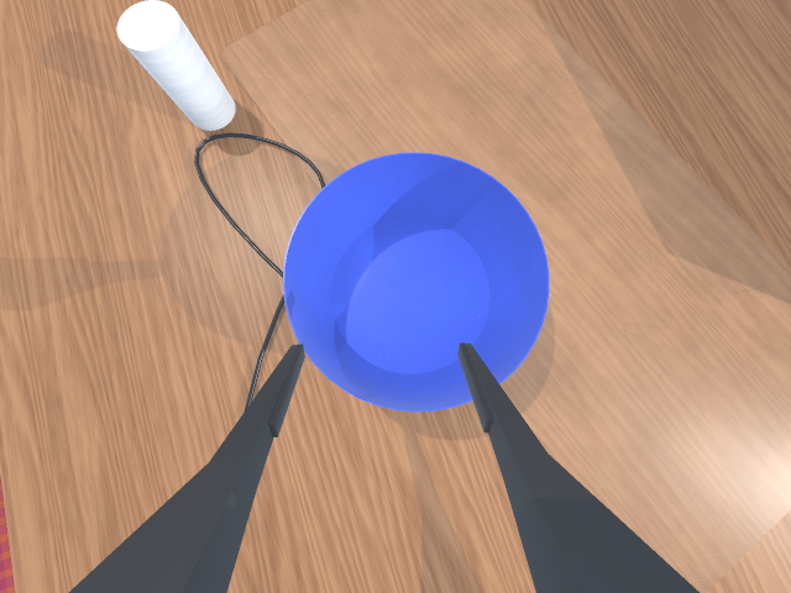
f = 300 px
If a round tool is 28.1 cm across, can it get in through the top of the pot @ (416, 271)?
No

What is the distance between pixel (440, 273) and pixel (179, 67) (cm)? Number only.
24.9

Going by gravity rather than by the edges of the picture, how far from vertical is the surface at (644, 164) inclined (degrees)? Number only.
90

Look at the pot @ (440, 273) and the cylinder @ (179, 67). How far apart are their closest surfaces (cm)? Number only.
15.1

